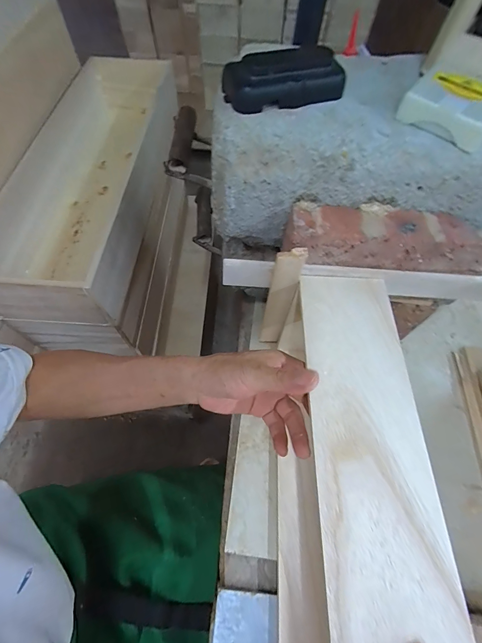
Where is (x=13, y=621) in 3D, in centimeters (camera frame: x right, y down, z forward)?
(-17.7, 23.3, 23.0)

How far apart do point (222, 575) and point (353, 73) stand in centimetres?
53.4

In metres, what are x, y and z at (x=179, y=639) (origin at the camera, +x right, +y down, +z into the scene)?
(-0.074, 0.382, 0.355)

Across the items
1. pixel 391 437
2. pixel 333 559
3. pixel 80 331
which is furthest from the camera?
pixel 80 331

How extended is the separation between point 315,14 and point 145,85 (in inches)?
16.70

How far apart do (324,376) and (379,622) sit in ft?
0.516

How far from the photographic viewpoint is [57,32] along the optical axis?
1.720ft

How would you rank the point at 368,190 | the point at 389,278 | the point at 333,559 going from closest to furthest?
the point at 333,559
the point at 368,190
the point at 389,278

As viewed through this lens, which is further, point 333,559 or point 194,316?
point 194,316

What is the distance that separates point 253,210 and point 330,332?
0.468ft

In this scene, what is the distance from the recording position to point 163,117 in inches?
25.59

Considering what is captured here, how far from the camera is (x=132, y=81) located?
0.632 m

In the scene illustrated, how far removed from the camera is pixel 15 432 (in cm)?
98.1

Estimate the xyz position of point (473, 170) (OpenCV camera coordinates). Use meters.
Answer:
(0.199, -0.129, 0.253)

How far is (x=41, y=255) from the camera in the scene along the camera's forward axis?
1.474ft

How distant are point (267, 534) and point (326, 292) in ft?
0.911

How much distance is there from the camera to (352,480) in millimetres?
220

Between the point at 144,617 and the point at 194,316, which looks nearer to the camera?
the point at 144,617

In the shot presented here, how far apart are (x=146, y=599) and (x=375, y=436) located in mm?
334

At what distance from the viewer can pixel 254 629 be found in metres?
0.296

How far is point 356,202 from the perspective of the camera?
28.4cm

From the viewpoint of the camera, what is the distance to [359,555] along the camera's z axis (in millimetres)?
199

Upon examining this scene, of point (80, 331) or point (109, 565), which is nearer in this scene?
point (109, 565)
